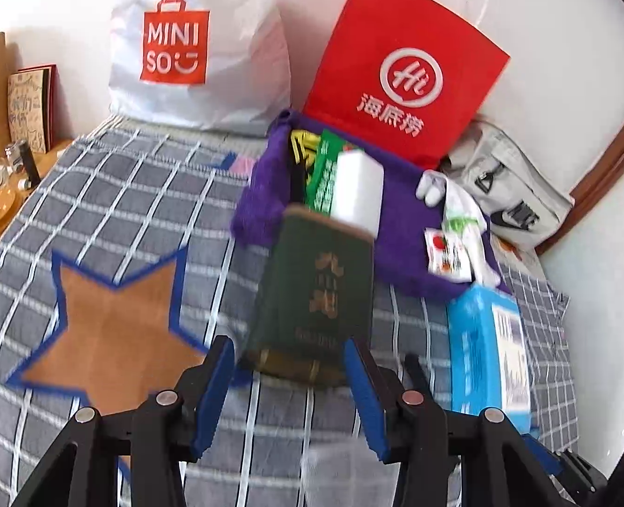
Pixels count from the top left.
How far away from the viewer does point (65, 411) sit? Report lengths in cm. approximately 12.1 cm
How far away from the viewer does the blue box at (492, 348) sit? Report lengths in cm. approximately 22.7 cm
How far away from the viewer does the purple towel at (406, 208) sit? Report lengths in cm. approximately 38.9 cm
